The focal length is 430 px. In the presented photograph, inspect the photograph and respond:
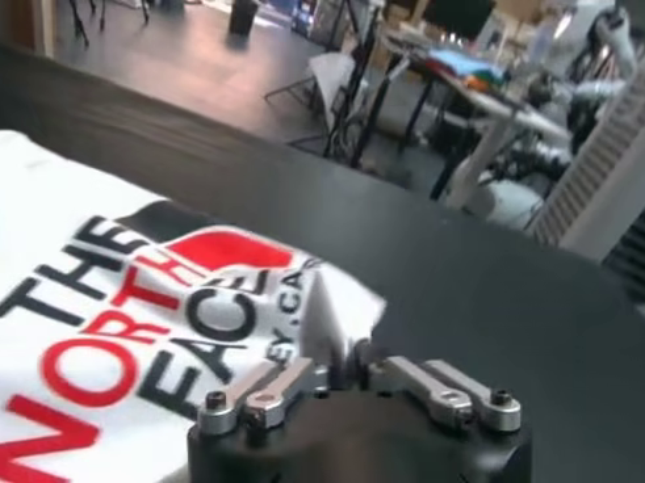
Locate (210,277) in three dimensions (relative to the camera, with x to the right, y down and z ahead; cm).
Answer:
(-6.6, 2.1, 25.4)

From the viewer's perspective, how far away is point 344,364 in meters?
0.218

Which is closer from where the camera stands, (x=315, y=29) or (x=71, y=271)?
(x=71, y=271)

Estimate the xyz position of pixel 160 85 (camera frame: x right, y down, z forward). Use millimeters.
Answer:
(-1043, -1003, 2794)

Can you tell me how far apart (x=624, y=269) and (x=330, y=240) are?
0.919 metres

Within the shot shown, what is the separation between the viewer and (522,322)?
0.387 meters

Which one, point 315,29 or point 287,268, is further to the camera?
point 315,29

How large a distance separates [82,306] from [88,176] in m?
0.131

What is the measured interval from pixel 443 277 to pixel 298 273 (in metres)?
0.178

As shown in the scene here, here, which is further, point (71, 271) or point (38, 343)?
point (71, 271)

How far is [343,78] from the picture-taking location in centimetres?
316.8

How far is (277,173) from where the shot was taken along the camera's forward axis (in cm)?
46.0

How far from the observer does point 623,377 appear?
0.370 meters

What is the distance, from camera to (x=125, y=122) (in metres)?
0.436

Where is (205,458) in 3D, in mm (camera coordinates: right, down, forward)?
(-39, 72, 141)

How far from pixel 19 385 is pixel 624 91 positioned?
55.17 inches

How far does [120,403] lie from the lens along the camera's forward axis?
0.603 ft

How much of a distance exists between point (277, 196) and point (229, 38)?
4540mm

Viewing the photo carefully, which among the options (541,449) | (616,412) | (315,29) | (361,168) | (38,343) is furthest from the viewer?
(315,29)

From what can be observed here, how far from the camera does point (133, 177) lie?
365 mm

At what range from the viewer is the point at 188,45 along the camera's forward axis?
3736mm

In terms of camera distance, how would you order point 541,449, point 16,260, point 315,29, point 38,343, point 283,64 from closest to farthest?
point 38,343 < point 16,260 < point 541,449 < point 283,64 < point 315,29

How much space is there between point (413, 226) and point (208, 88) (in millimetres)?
2928
